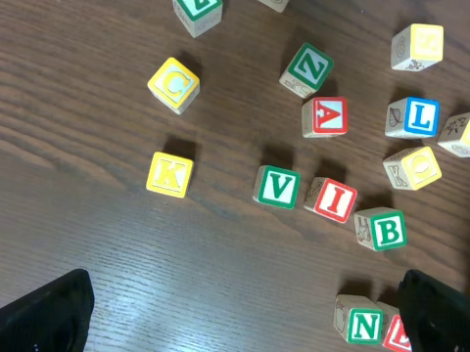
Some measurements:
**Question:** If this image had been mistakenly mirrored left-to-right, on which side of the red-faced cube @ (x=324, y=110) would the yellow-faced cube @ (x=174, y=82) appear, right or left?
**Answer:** Right

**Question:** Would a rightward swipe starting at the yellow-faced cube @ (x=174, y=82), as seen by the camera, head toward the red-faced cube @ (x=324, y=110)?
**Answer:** Yes

